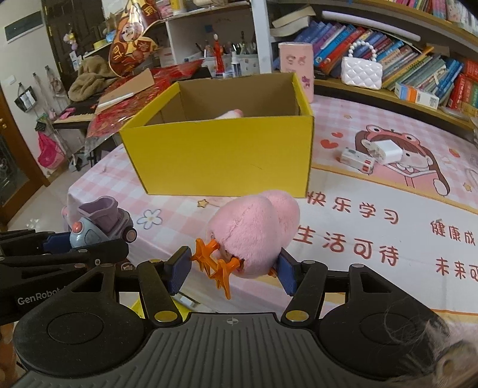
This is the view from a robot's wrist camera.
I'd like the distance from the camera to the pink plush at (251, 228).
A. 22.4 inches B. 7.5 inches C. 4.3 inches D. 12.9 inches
C
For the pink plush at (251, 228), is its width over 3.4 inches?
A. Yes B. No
B
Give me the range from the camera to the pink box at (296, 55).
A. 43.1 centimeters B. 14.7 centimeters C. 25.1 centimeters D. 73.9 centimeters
A
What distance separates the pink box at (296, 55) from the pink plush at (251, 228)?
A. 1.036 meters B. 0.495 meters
B
